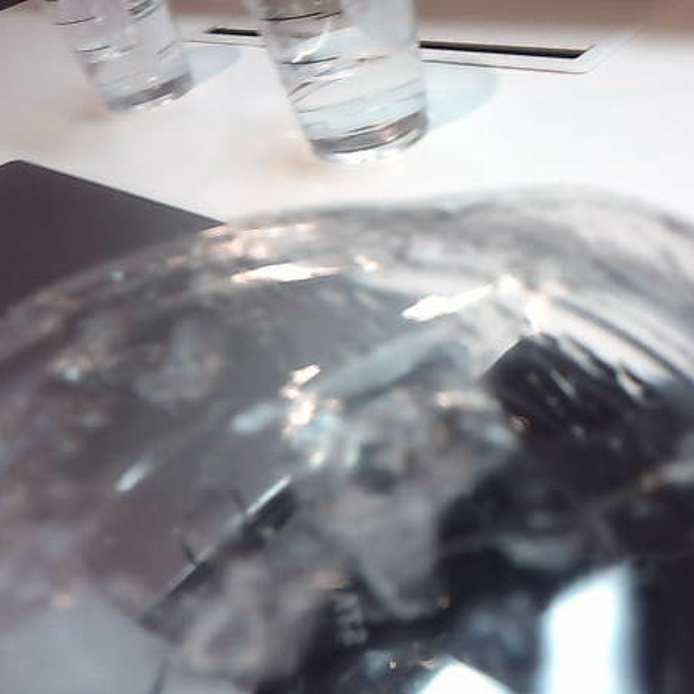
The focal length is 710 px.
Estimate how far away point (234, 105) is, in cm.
46.1
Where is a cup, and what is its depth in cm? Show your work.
Position in the image: (344, 54)
Edges: (285, 83), (420, 64)
Size in the image = √((420 − 285)² + (83 − 64)²) = 136 px
Actual size ≈ 6.6 cm
Depth = focal length × actual size / size in the image = 710 × 6.6 / 136 = 34.5 cm
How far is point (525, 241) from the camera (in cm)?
27.2
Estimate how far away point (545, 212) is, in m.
0.283
